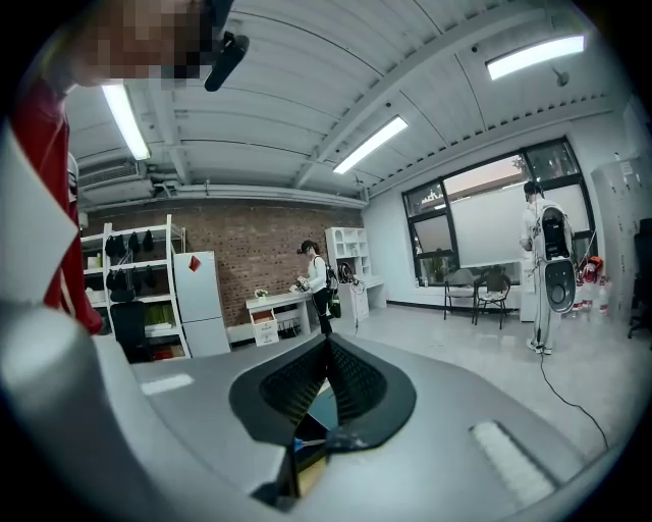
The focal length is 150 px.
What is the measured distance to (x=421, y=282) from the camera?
9.843 feet

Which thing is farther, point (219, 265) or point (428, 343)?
point (219, 265)

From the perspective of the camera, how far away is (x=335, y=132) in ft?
5.179

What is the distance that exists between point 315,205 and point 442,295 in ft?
10.273

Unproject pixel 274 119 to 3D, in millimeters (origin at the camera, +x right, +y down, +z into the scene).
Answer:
(-616, -1576, 1343)

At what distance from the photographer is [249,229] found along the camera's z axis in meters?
2.443

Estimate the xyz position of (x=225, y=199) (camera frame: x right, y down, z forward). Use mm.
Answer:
(-1765, -1013, 2253)

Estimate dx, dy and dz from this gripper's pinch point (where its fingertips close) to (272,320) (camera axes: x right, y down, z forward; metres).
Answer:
(-0.707, 0.737, 1.705)

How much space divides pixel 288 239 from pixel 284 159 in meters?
1.372

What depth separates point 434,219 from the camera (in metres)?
2.679

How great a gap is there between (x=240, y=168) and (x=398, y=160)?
2732mm

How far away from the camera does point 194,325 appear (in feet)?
4.621

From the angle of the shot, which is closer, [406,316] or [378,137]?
[378,137]

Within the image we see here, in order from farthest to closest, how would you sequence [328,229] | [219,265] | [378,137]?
1. [328,229]
2. [219,265]
3. [378,137]

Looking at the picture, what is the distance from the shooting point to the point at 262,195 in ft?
7.654

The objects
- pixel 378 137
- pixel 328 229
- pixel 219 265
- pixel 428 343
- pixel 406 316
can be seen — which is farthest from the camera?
pixel 328 229

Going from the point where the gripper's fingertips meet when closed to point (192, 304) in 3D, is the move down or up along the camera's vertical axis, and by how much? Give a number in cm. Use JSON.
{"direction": "down", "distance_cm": 49.2}

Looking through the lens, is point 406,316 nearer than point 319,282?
No

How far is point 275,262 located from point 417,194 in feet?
10.423

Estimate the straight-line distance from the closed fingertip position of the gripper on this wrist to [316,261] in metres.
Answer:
1.803

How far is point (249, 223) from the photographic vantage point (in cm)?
245.1

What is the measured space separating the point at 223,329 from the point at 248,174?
2.443 m

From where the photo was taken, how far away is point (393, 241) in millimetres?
3291

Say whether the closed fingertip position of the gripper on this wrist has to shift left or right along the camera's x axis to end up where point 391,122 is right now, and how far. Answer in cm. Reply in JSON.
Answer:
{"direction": "right", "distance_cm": 64.1}

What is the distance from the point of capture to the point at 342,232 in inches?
122.83

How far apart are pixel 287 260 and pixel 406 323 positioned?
2.338 meters

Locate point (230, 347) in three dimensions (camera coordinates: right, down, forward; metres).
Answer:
(-1.366, 1.237, 1.759)
